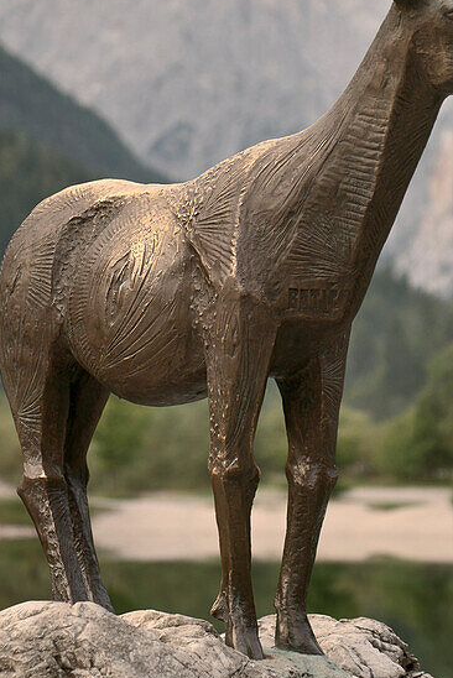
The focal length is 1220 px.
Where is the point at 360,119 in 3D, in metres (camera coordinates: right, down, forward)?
(0.58, -0.94, 5.18)

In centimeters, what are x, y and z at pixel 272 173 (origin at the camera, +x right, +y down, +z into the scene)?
(20, -72, 529)

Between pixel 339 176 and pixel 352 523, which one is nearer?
pixel 339 176

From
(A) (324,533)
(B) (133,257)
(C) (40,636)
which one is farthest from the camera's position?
(A) (324,533)

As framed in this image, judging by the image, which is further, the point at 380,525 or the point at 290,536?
the point at 380,525

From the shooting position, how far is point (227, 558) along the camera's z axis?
5.45 meters

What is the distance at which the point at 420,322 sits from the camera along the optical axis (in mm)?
78740

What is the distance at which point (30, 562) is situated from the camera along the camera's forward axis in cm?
2424

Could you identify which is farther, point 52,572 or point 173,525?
point 173,525

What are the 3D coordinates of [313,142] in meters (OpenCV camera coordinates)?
(0.38, -0.86, 5.27)

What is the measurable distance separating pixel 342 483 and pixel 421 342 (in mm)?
32457

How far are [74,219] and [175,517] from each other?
28502 mm

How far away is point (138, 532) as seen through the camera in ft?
104

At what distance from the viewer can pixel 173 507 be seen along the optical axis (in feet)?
119

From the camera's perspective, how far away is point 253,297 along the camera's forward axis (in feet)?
16.8

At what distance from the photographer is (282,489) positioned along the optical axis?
38.2 meters

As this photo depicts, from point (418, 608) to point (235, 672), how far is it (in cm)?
1474

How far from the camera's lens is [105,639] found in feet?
15.5

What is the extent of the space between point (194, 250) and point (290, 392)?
0.87 m

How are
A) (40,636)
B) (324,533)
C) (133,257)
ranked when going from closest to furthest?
1. (40,636)
2. (133,257)
3. (324,533)

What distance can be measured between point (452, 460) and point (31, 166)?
38.1m

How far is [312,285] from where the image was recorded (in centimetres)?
521

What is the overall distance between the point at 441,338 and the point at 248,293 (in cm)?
6684
